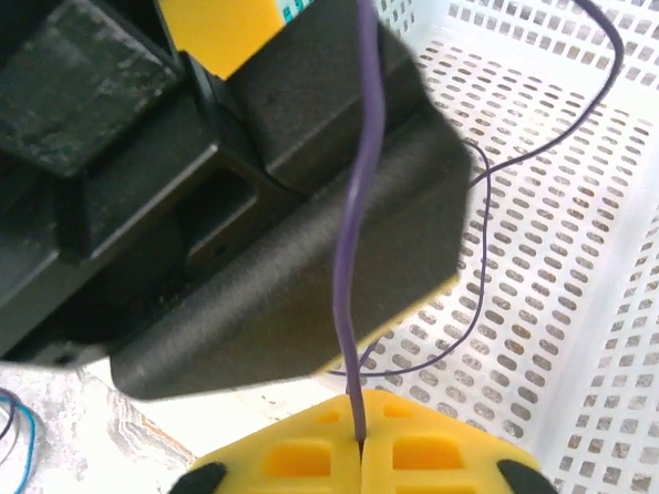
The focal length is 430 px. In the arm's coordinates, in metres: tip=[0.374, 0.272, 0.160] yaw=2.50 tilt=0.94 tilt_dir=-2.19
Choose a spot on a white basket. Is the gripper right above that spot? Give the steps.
White basket: pixel (582, 366)
Going straight down, the gripper lands at: (371, 455)
Error right in the image ≈ 0.108 m
Error up in the image ≈ 0.039 m
Image right, in the arm's axes = (cos(yaw), sin(yaw)) = (cos(2.50), sin(2.50)) = (-0.801, 0.598)
Image up, in the arm's axes = (-sin(yaw), cos(yaw)) = (-0.598, -0.801)
Move = error right · image right + error up · image up = 0.108 · (-0.801, 0.598) + 0.039 · (-0.598, -0.801) = (-0.110, 0.033) m
New position = tip + move = (0.374, 0.272) + (-0.110, 0.033) = (0.264, 0.305) m
Length of the move = √((-0.110)² + 0.033²) = 0.115 m
Lined up (within 0.02 m)? 0.115 ≥ 0.02, so no
